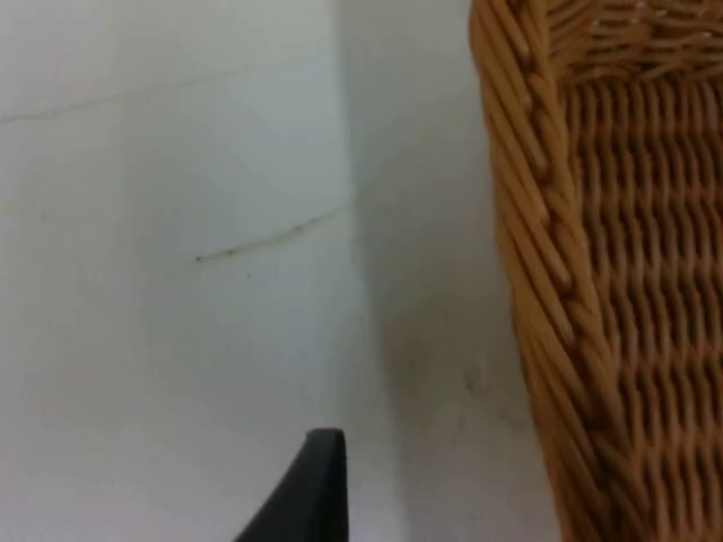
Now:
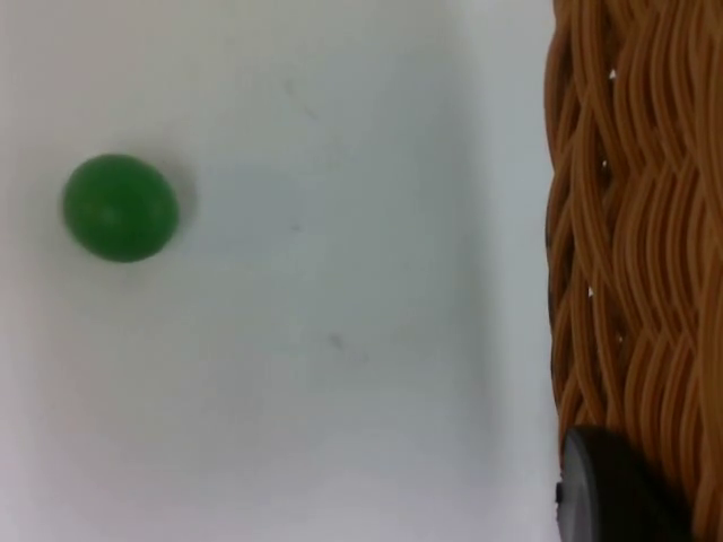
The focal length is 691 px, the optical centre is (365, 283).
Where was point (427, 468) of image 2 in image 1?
out of view
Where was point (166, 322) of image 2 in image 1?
out of view
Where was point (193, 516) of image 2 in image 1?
out of view
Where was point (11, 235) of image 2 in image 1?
out of view
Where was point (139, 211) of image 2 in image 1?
out of view
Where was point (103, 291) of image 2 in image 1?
out of view
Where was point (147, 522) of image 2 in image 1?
out of view
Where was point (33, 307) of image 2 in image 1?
out of view
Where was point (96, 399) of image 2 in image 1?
out of view
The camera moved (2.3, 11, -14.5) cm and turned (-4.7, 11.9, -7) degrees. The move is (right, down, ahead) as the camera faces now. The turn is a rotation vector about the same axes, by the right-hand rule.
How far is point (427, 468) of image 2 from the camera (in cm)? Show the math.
Same point in image 1: out of view, so can't triangulate
Depth by eye ≈ 35.1 cm
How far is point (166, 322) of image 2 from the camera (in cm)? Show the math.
Same point in image 1: out of view, so can't triangulate
Depth by eye ≈ 30.6 cm
